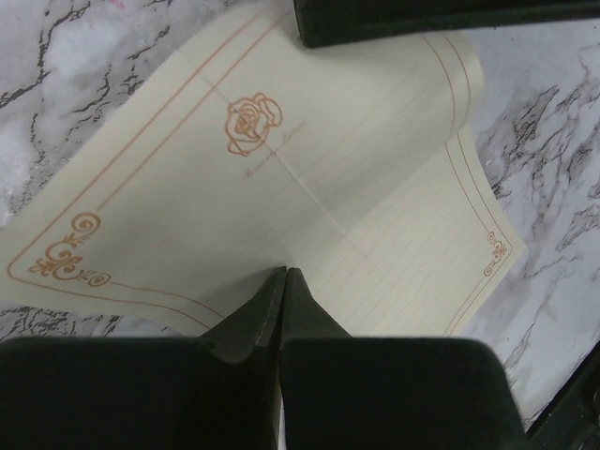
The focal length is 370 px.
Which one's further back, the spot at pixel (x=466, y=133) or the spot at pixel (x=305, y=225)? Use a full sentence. When the spot at pixel (x=466, y=133) and the spot at pixel (x=305, y=225) are compared by camera distance, the farther is the spot at pixel (x=466, y=133).
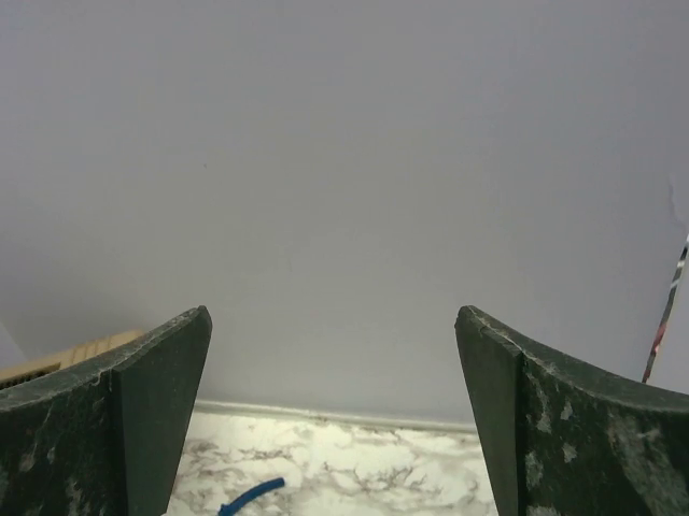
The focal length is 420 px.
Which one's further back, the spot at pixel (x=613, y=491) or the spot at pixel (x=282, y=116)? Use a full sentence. When the spot at pixel (x=613, y=491) and the spot at pixel (x=282, y=116) are compared by camera distance, the farther is the spot at pixel (x=282, y=116).
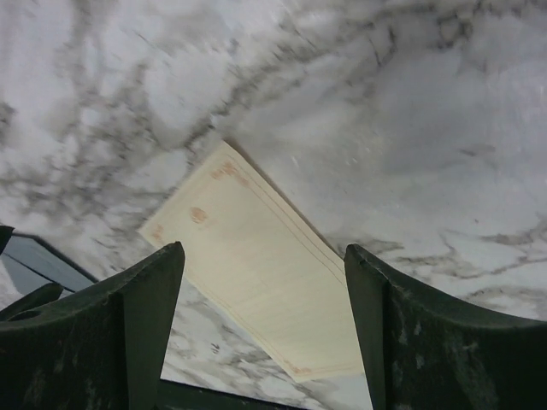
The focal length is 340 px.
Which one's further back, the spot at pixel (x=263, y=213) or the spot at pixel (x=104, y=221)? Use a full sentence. When the spot at pixel (x=263, y=213) and the spot at pixel (x=104, y=221) are compared by camera distance, the farther is the spot at pixel (x=104, y=221).
